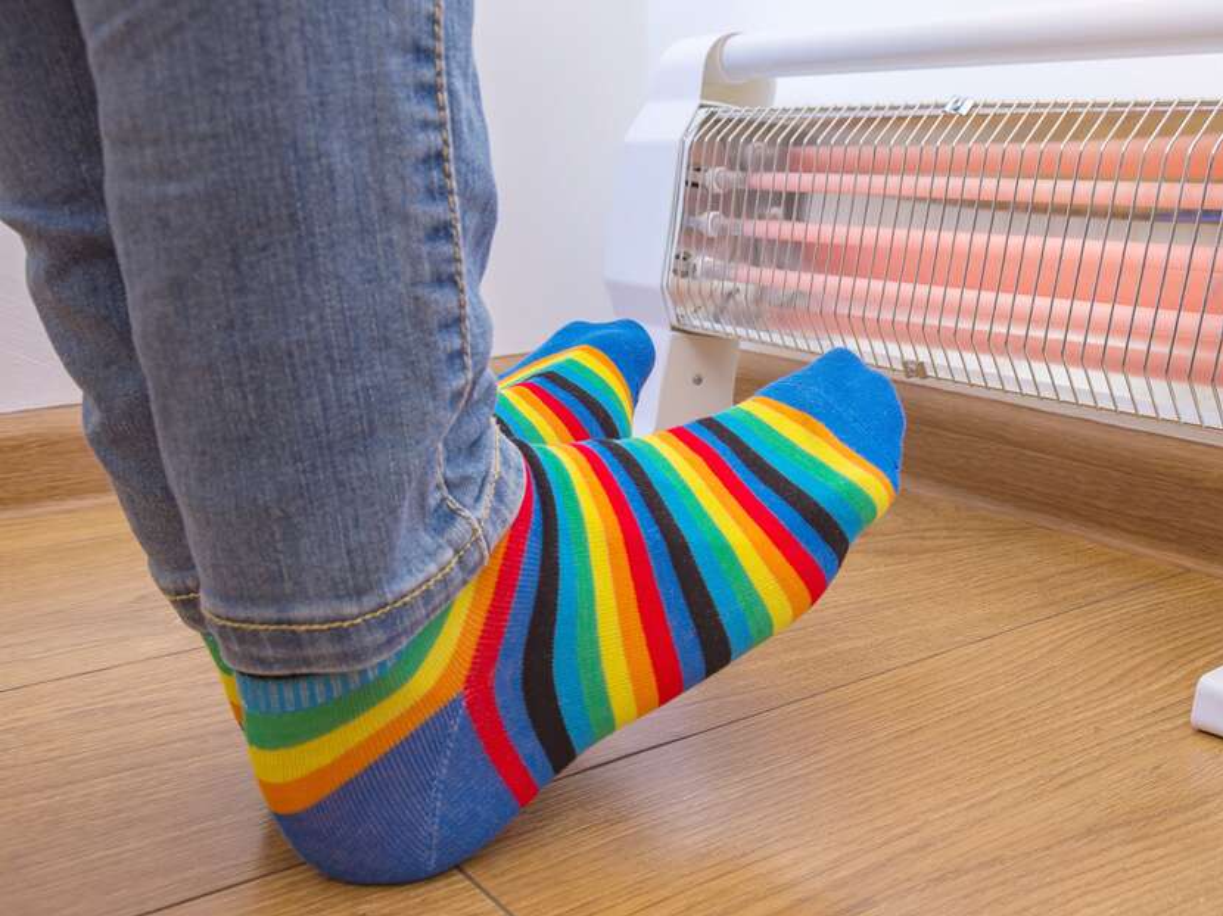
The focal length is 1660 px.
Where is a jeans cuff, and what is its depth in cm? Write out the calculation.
Pixel: (388, 616)
Edge pixels: (249, 672), (520, 505)
Span in the image = sqrt((520 - 249)^2 + (672 - 505)^2) = 318 px
Physical span: about 10.1 cm
Distance = focal length * physical span / span in the image = 1660 * 10.1 / 318 = 52.7 cm
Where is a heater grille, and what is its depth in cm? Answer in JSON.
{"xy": [1011, 240], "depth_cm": 84.1}
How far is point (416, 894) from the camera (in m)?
0.579
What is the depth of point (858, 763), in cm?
66.3
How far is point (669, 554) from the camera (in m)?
0.616
